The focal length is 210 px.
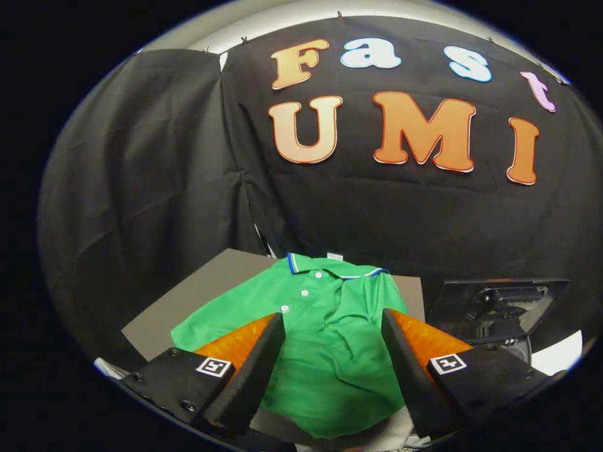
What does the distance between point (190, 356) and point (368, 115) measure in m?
0.849

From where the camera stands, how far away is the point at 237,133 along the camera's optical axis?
88.0cm

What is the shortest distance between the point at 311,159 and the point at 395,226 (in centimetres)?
47.7

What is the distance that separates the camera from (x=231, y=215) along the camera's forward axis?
96.1cm

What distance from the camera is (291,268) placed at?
0.296 metres

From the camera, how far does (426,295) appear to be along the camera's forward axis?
841 mm

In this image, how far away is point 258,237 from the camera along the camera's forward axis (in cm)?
113.1

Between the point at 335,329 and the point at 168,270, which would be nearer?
the point at 335,329

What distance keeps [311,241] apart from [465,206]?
0.744 meters

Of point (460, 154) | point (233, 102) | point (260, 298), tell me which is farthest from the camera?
point (233, 102)

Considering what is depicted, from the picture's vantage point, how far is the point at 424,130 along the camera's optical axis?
57.2 centimetres

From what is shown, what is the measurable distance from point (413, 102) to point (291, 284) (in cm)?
78.5

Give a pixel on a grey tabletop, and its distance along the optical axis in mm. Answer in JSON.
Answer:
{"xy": [203, 289], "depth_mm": 289}

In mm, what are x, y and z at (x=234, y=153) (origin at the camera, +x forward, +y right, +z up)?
(918, -338, 404)

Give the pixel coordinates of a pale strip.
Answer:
(278,19)

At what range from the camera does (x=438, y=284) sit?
30.97 inches

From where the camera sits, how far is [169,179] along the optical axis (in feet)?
2.294

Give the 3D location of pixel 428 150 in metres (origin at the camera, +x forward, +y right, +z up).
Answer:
(0.602, 0.446, 0.325)
